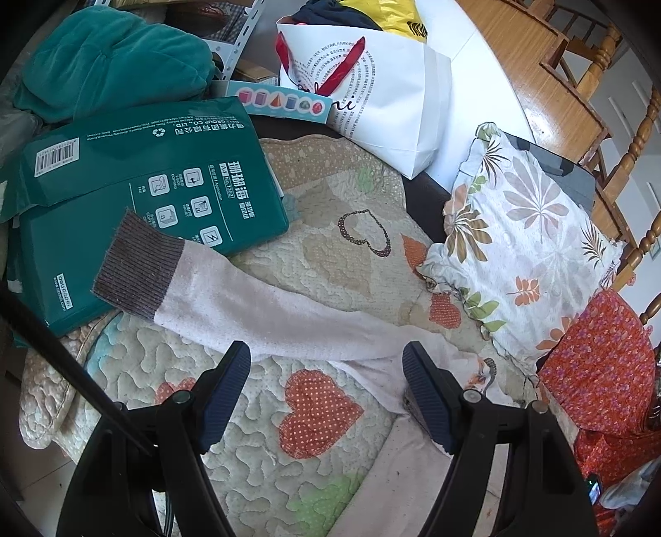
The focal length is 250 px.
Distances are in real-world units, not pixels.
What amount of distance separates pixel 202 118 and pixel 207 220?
0.136m

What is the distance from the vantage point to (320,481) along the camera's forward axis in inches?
6.90

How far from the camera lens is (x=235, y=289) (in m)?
0.237

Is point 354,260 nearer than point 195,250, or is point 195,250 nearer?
point 195,250

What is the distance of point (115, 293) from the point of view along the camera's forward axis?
157mm

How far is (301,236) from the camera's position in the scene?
348 mm

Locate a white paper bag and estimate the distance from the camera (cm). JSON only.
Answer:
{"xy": [388, 103], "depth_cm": 41.2}

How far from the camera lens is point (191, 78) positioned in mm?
231

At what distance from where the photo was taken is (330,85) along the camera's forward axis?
0.377 m

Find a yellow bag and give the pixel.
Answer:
(396,16)

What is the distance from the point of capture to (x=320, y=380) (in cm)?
24.7

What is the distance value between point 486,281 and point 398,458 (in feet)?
1.213

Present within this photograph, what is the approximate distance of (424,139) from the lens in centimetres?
48.1

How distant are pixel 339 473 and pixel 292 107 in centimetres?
51.5

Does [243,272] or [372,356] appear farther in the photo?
[372,356]

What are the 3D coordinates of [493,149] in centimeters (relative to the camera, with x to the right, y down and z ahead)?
(36.1, -27.7, 41.3)

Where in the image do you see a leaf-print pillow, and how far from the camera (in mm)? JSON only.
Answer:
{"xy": [520, 231], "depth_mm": 399}

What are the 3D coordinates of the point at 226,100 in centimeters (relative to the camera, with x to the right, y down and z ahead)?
(-13.8, -24.4, 26.7)

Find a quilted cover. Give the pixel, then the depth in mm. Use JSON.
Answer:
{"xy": [330, 264], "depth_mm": 345}

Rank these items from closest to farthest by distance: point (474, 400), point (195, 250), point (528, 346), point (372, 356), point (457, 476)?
point (457, 476) → point (474, 400) → point (195, 250) → point (372, 356) → point (528, 346)

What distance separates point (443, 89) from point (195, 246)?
0.606 meters
